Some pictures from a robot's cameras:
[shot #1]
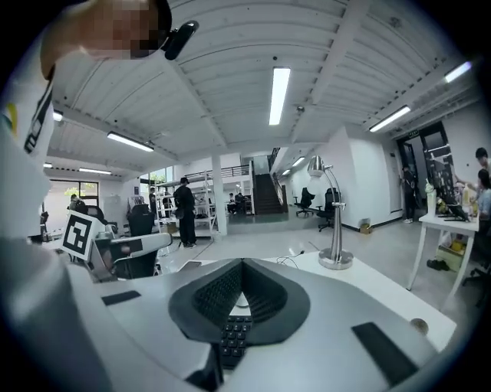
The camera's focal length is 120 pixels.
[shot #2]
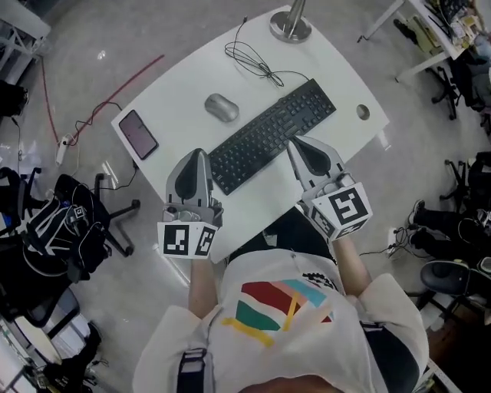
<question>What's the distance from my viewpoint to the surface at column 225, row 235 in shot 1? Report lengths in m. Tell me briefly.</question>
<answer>Close to 3.52 m.</answer>
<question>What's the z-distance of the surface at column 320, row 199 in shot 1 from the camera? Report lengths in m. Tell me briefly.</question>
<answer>Somewhere near 4.07 m.</answer>
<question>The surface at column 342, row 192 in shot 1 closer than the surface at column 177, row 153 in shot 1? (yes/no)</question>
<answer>Yes</answer>
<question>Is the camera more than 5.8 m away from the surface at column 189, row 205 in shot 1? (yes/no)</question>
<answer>No</answer>
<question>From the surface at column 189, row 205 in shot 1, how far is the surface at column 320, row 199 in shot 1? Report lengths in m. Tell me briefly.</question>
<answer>Estimated: 4.54 m.</answer>
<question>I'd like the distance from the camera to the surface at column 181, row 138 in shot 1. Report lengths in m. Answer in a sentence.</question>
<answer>It's roughly 2.77 m from the lens.</answer>
